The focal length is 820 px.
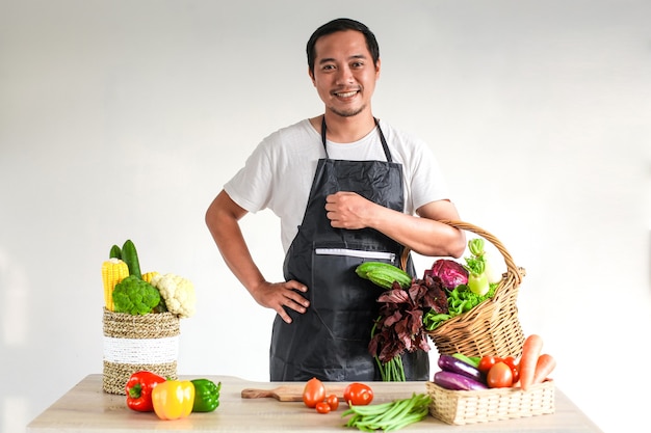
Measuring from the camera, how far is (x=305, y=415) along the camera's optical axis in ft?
7.22

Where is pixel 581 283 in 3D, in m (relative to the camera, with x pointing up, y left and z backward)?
(-0.41, -1.55, -4.95)

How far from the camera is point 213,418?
85.0 inches

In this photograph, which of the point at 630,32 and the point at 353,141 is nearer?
the point at 353,141

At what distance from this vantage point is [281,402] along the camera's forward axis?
2.35 meters

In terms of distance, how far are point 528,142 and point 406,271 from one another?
2.18 meters

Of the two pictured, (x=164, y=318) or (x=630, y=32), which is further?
(x=630, y=32)

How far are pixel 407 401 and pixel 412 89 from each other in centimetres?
301

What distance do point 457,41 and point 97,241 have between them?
8.05ft

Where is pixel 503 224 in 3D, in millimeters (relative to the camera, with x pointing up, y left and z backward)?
(-50, -1071, -4930)

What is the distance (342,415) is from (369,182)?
42.9 inches

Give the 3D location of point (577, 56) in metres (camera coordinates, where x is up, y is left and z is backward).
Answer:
(0.96, -1.51, -4.93)

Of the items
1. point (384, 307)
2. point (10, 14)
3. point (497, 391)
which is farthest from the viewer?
point (10, 14)

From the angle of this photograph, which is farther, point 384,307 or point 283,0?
point 283,0

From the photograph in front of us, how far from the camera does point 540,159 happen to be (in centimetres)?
493

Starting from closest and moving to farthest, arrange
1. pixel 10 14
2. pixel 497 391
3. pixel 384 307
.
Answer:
1. pixel 497 391
2. pixel 384 307
3. pixel 10 14

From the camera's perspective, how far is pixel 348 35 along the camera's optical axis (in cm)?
305

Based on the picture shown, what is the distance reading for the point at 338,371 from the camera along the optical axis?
290 centimetres

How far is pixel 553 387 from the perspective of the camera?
2.23m

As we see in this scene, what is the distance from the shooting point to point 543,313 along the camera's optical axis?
4.93 metres

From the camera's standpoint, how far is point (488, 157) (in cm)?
492

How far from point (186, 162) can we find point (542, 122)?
7.03ft

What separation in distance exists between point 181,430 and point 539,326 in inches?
130
